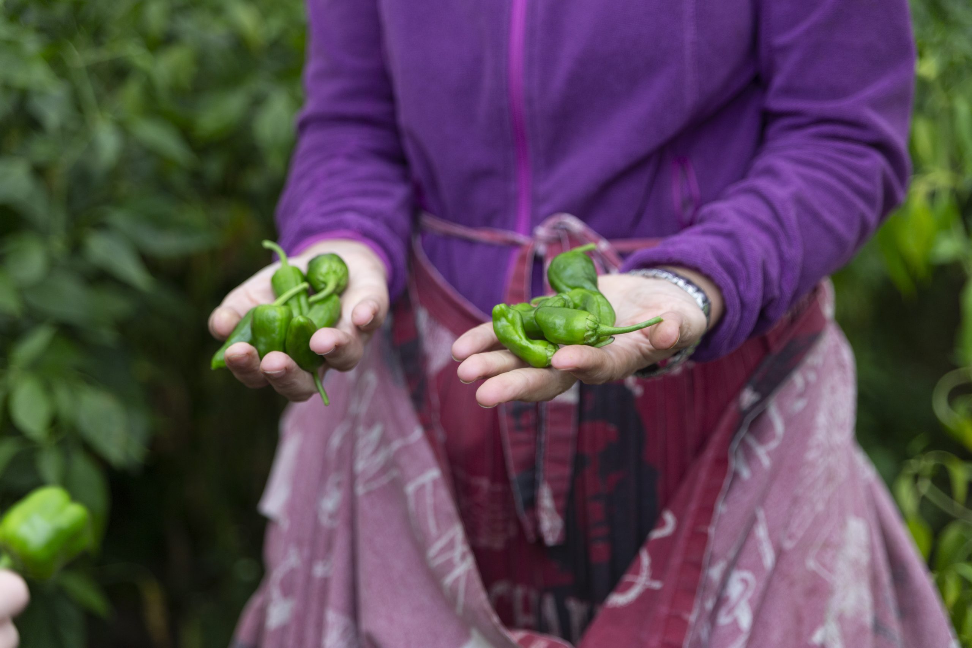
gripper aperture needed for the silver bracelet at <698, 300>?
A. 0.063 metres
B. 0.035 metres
A.
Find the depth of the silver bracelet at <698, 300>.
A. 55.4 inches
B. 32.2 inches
B.
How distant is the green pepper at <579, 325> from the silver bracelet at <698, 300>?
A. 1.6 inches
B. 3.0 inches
B.
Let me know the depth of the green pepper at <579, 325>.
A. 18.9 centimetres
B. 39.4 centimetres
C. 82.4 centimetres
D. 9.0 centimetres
C.
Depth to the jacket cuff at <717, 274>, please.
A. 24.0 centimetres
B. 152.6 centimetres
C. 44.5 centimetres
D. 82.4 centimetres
D.
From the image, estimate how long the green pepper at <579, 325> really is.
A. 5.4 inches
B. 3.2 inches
B.
